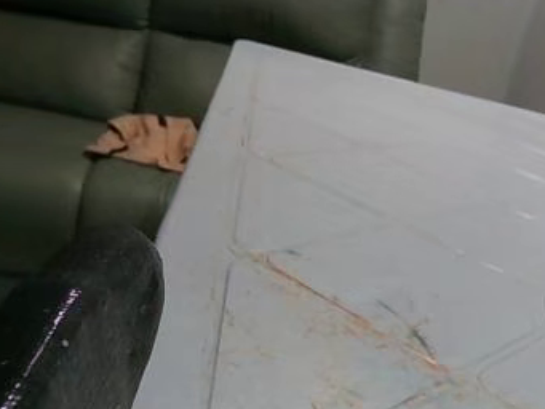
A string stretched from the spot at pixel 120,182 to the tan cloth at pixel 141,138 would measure 15.9cm.
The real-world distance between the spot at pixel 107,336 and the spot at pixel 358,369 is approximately 18.0cm.
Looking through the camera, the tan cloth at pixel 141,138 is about 116.9cm away.
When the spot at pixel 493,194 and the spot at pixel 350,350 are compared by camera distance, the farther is the spot at pixel 493,194.
